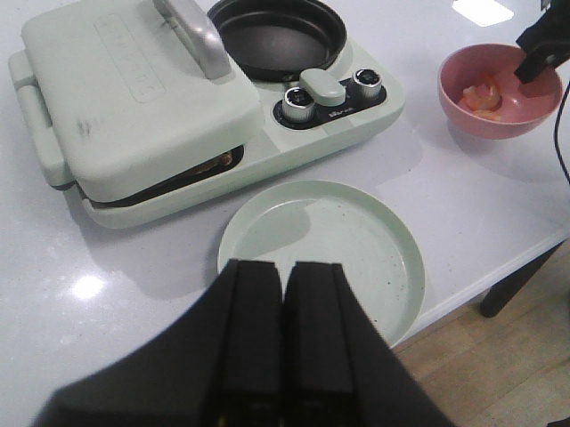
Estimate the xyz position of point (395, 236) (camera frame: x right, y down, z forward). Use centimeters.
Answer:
(10.8, 4.1, 42.7)

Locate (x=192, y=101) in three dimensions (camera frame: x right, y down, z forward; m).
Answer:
(-0.078, -0.077, 0.367)

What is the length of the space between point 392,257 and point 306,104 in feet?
0.562

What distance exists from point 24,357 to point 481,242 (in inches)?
16.59

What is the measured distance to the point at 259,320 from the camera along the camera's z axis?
0.090 m

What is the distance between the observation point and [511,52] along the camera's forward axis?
20.73 inches

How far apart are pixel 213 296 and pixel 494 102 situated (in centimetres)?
54.8

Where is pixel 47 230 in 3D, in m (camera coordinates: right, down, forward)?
(-0.224, 0.035, 0.414)

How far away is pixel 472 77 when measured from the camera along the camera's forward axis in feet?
1.808

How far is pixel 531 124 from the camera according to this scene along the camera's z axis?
473mm

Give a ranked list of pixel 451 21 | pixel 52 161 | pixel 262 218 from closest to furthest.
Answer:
pixel 52 161 < pixel 262 218 < pixel 451 21

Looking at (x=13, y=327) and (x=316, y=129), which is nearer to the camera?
(x=13, y=327)

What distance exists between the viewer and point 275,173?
1.440ft

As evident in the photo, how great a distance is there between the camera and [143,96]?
37.3 cm

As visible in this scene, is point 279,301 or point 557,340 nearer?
point 279,301

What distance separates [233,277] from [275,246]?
31.2cm

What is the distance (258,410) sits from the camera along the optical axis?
7.1 cm

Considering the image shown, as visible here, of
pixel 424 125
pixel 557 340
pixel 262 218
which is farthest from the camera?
pixel 557 340

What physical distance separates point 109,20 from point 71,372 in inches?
12.81

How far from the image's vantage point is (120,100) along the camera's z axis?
0.373 metres

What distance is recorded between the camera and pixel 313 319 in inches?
3.50

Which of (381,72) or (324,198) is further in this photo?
(381,72)

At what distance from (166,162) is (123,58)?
12.4 centimetres
